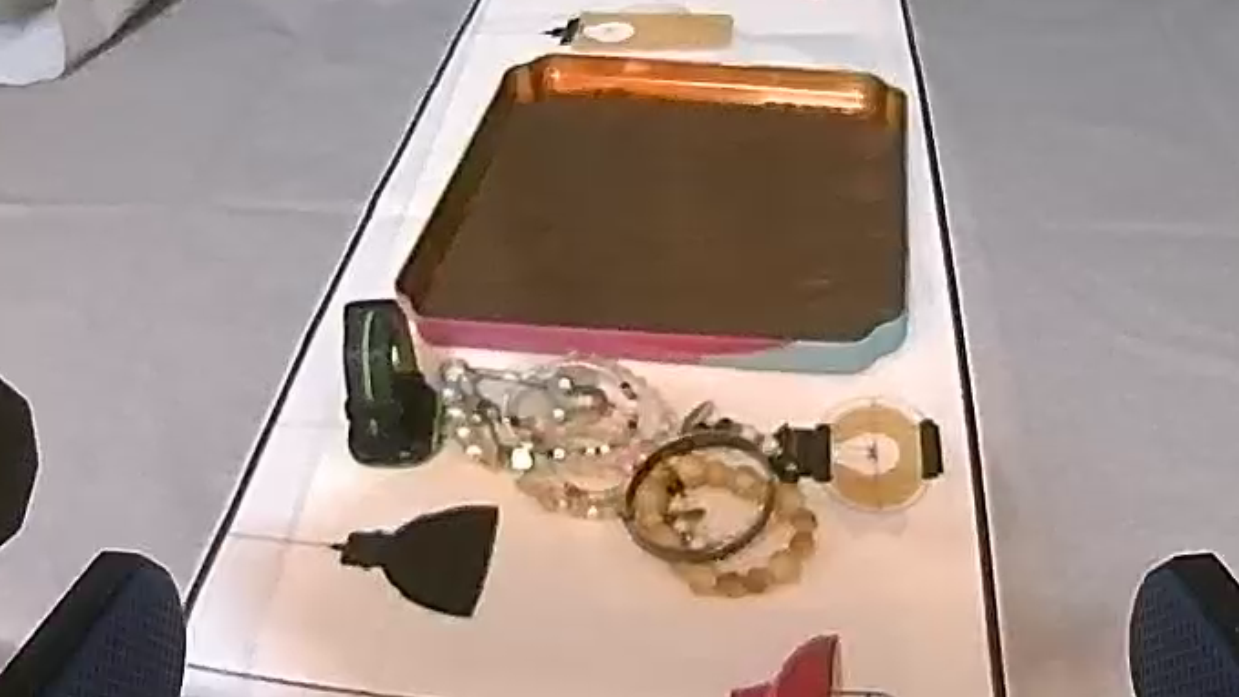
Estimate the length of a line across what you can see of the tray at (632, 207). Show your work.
Physical size: about 26.0 cm
Edges: (442, 196), (906, 225)
Size in pixels = sqrt((906 - 442)^2 + (225 - 196)^2) = 465 px
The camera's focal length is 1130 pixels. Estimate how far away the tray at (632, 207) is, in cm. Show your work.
Distance = focal length * physical size / size in pixels = 1130 * 26.0 / 465 = 63.2 cm
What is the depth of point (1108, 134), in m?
0.65
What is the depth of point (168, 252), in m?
0.62
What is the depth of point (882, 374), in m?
0.51
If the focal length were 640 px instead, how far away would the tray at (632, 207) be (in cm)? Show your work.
Distance = focal length * physical size / size in pixels = 640 * 26.0 / 465 = 35.8 cm
